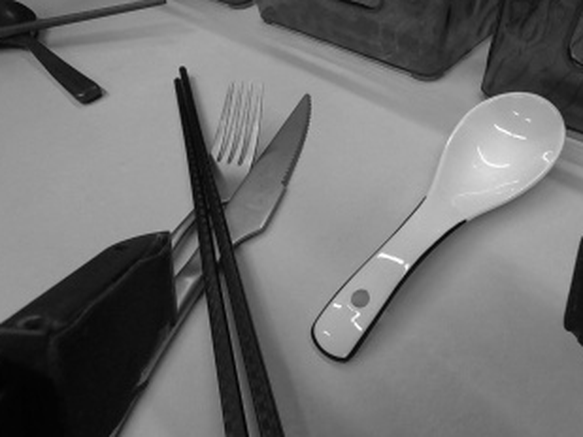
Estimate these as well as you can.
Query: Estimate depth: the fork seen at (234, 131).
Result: 19.9 cm
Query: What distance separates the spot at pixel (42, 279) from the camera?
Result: 17.6 cm
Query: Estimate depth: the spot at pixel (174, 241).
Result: 17.1 cm
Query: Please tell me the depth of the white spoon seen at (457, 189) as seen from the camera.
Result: 15.3 cm
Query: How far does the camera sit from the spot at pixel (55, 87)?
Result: 28.1 cm
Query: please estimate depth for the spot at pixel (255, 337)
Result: 13.7 cm
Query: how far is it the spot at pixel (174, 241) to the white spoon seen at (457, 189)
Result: 11.4 cm
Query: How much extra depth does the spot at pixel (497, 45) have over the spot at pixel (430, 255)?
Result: 2.9 cm
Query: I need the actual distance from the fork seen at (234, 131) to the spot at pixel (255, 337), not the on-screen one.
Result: 10.3 cm
